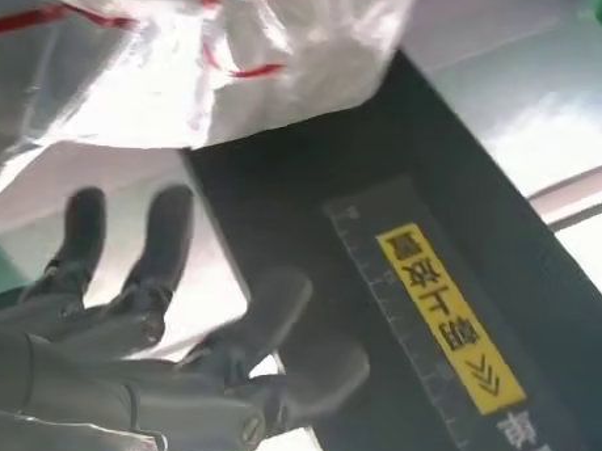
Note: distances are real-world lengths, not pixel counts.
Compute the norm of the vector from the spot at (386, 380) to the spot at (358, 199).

8 cm.

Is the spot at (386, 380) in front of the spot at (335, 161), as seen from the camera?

Yes.

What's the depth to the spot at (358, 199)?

27 cm.

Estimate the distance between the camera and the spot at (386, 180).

27 cm.

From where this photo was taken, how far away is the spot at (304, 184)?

27 cm.

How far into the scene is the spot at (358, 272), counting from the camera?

25 cm.

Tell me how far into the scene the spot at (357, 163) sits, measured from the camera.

28 cm.

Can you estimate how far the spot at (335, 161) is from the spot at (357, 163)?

1 cm.

